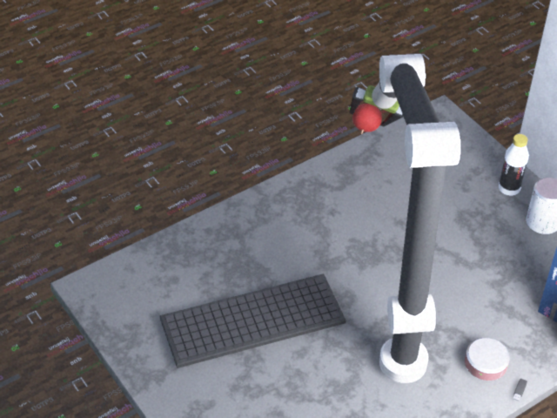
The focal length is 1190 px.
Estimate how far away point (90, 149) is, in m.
4.050
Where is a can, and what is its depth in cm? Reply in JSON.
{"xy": [543, 206], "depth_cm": 255.4}
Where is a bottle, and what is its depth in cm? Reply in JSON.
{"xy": [514, 166], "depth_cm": 262.8}
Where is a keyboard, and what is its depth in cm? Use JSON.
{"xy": [251, 320], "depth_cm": 242.1}
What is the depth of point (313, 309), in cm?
244.3
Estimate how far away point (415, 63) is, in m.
2.324
